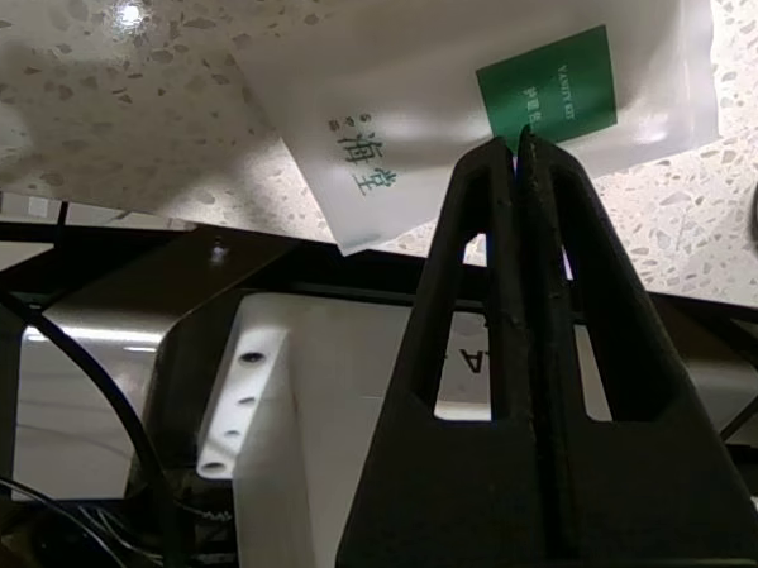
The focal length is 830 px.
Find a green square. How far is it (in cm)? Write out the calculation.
Pixel: (551, 85)
Edges: (487, 115), (611, 73)
Size in pixels = sqrt((611 - 487)**2 + (115 - 73)**2) = 131 px
Actual size ~ 2.8 cm
Depth = focal length * actual size / size in pixels = 830 * 2.8 / 131 = 17.7 cm
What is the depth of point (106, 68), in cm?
16.5
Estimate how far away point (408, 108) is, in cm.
17.2
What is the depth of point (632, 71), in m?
0.179
